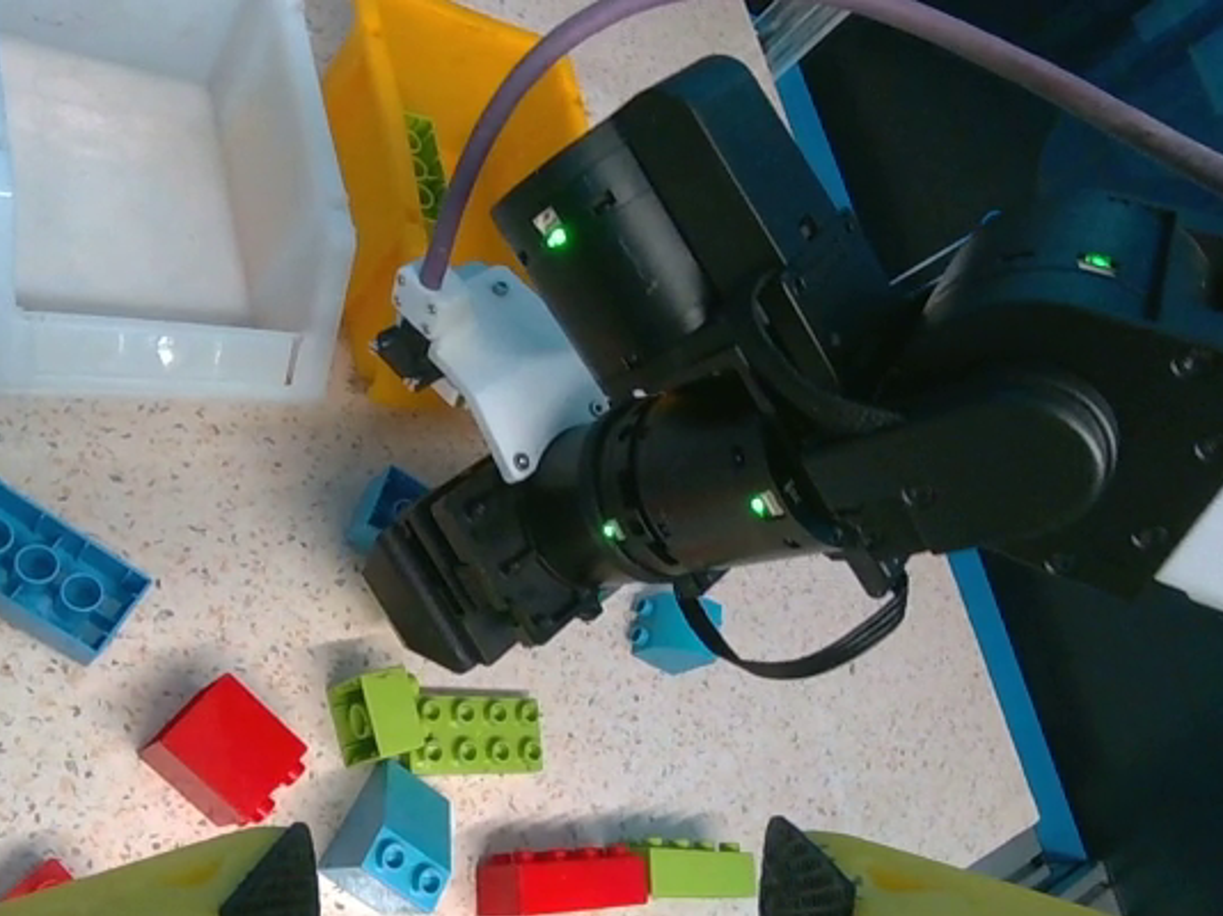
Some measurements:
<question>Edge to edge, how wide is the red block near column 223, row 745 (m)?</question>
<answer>~0.042 meters.</answer>
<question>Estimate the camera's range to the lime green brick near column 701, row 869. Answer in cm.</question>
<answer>~38.8 centimeters.</answer>
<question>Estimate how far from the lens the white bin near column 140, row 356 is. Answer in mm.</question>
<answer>~304 millimeters.</answer>
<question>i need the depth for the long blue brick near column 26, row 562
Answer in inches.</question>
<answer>~11.2 inches.</answer>
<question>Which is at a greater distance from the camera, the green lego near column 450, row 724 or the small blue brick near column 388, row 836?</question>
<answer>The green lego.</answer>
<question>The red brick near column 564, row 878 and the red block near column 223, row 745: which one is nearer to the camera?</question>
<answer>The red block.</answer>
